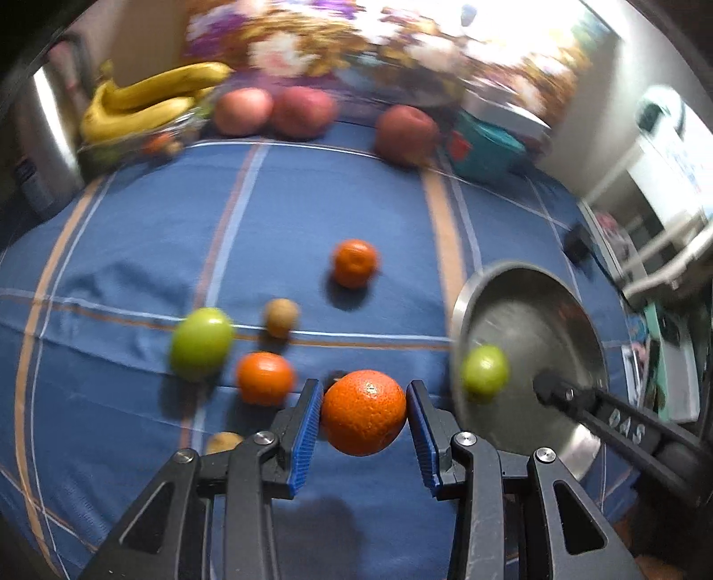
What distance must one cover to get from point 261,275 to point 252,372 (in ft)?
0.28

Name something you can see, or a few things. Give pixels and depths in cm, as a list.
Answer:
- small brown fruit (280,316): 17.6 cm
- green apple (202,342): 14.4 cm
- blue striped tablecloth (133,232): 18.7 cm
- steel bowl (575,312): 24.9 cm
- green fruit (484,370): 18.0 cm
- smaller tangerine (264,377): 14.8 cm

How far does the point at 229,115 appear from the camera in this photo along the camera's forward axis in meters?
0.23

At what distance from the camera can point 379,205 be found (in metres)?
0.26

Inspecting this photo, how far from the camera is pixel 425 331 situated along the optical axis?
0.713ft

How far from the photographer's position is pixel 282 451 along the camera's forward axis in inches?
2.77

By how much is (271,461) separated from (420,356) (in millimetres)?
158

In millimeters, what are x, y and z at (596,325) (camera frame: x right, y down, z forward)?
(347, 18, 293)

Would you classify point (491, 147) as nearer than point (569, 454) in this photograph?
No

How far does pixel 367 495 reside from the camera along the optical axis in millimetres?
159

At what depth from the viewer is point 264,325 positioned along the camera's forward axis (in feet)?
0.58

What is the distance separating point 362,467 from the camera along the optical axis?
0.17 meters

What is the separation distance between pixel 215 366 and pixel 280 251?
0.357ft

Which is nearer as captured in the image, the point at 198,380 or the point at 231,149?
the point at 198,380

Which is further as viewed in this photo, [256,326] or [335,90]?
[335,90]

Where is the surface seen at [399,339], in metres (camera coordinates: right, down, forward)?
(0.030, 0.020, 0.210)

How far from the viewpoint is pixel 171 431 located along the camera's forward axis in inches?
5.64

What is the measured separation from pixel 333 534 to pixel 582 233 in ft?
1.59
